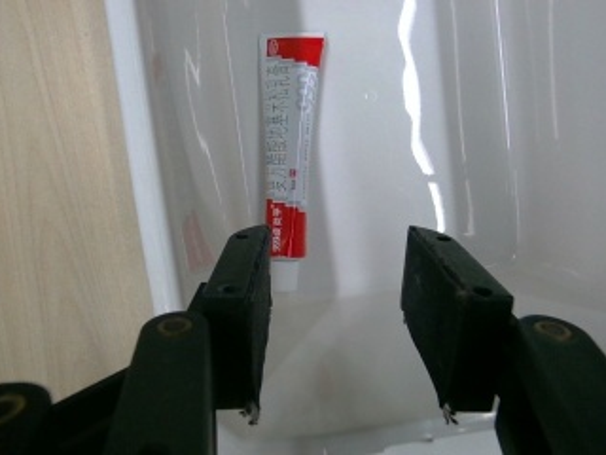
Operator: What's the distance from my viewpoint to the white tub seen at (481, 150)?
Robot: 0.23 m.
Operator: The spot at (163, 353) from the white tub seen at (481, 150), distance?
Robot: 0.22 m.
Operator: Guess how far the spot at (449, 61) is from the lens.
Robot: 0.23 m.
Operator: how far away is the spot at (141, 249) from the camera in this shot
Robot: 0.23 m.
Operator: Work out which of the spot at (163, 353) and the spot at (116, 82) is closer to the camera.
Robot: The spot at (163, 353).
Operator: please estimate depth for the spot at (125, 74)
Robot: 0.22 m.
